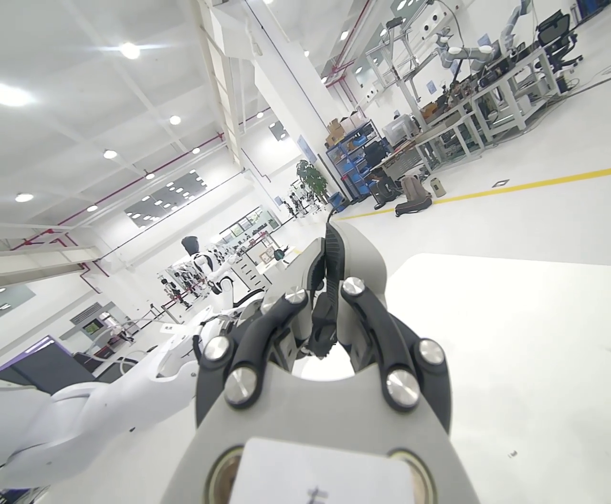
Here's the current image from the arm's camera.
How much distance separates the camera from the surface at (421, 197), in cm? 287.8 cm.
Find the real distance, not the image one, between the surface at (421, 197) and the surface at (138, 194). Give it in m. 7.152 m.
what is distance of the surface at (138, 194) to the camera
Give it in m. 5.888 m.
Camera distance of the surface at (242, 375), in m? 0.060 m.
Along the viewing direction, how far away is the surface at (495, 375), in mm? 360 mm.
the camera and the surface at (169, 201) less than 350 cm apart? No.
